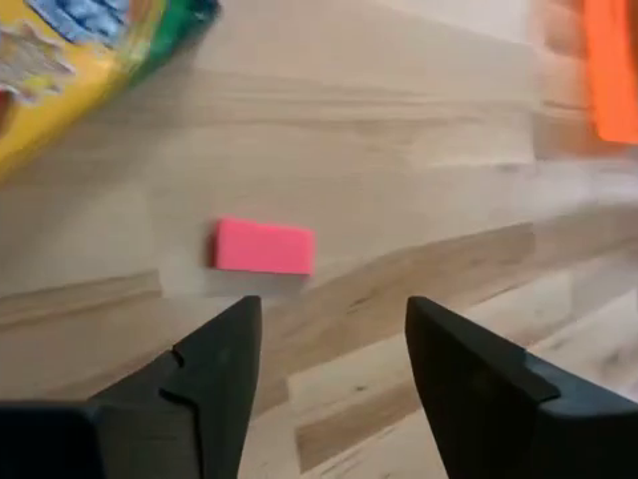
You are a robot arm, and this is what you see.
Depth comparison between the surface at <395, 156> and the pink eraser at <262, 248>: which is farther?
Answer: The surface at <395, 156> is deeper.
Is distance camera to the surface at <392, 214> smaller than 180 millimetres? Answer yes or no.
Answer: no
Distance between the pink eraser at <262, 248> and the surface at <552, 37> please
I need it in mm.
Answer: About 353 millimetres.
What's the depth to the surface at <451, 45>, in mm?
Answer: I'd say 294 millimetres.
Which is the more faraway one, the surface at <552, 37> or the surface at <633, 194>?
Answer: The surface at <633, 194> is deeper.
